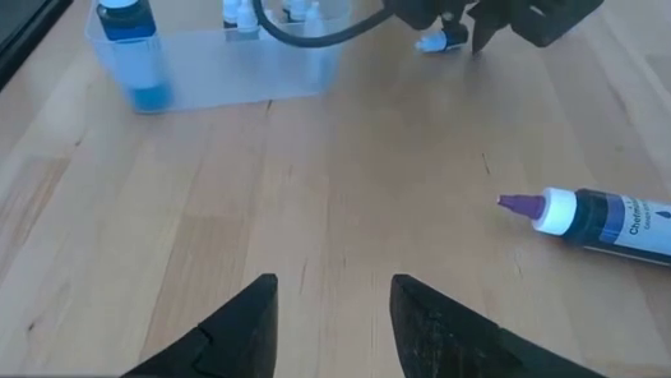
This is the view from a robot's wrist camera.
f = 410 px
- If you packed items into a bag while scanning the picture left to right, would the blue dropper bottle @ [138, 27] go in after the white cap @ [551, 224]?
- no
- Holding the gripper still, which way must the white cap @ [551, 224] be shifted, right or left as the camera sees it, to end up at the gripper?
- left
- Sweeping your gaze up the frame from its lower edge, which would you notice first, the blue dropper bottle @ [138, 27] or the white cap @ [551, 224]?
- the white cap
